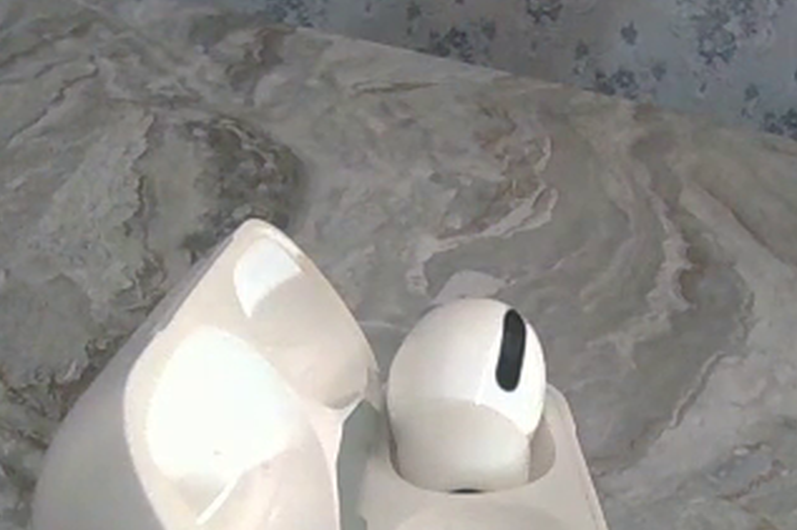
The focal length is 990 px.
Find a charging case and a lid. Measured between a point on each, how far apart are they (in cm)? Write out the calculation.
Charging case: pixel (217, 475), depth ≈ 6.3 cm
Lid: pixel (184, 516), depth ≈ 5.8 cm
Gap across the image ≈ 0.2 cm
Depth gap = 6.3 - 5.8 = 0.5 cm
Total distance = sqrt(gap across the image^2 + depth gap^2) = sqrt(0.2^2 + 0.5^2) = 0.5 cm
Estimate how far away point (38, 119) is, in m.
0.463
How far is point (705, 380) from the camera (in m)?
0.394
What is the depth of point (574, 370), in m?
0.384
